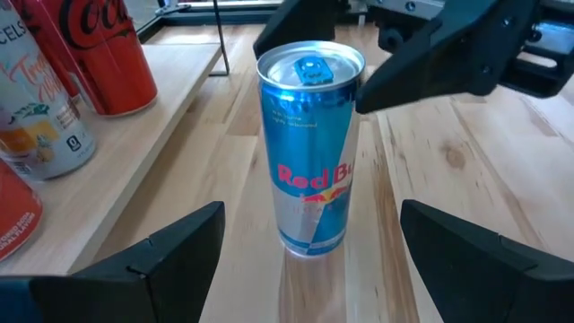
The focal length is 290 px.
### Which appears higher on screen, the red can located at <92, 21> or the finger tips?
The red can located at <92, 21>

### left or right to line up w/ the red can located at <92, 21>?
left

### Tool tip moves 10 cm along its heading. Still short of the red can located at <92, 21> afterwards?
Yes

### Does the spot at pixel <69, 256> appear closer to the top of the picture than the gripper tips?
No

